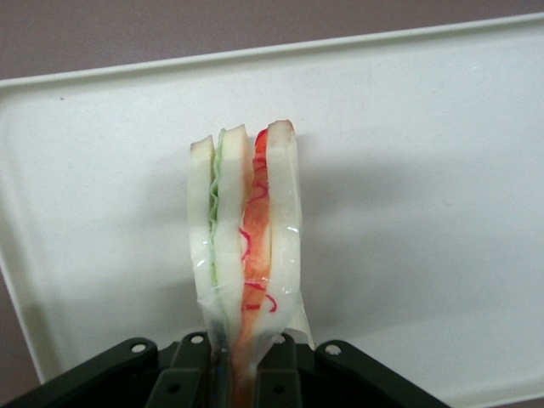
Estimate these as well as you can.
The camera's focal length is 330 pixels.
depth at the sandwich = 11.8 centimeters.
range to the spot at pixel (304, 145) = 20.4 centimeters.
further back: the spot at pixel (239, 237) or the spot at pixel (388, 305) = The spot at pixel (388, 305).
